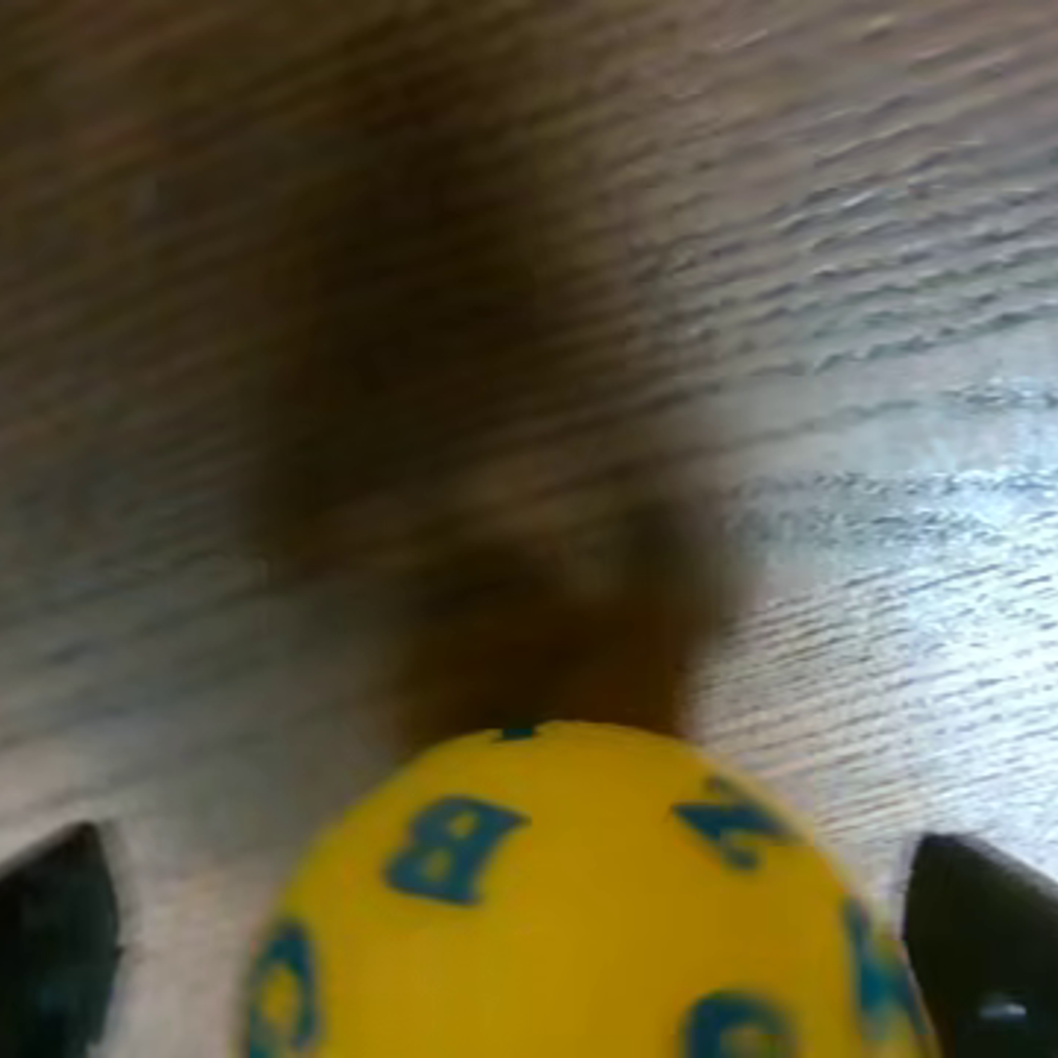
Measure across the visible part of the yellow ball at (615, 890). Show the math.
Physical size ~ 4.9 cm
Edges: (289, 890), (847, 890)
Apparent size = 847 - 289 = 558 px
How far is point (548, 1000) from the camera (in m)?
0.068
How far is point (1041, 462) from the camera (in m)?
0.104
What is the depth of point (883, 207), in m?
0.091
